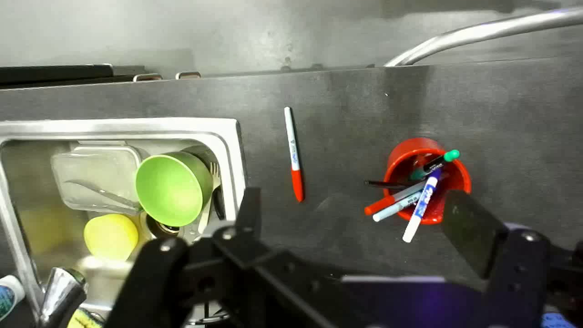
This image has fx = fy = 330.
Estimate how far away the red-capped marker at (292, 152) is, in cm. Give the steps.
Real size: about 14.3 cm
Edge pixels: (287, 106), (299, 201)
Apparent size = sqrt((299 - 287)^2 + (201 - 106)^2) = 96 px
Distance from the camera = focal length * real size / apparent size = 330 * 14.3 / 96 = 49.2 cm
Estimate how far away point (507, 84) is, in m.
0.397
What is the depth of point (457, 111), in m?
0.420
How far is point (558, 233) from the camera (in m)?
0.431
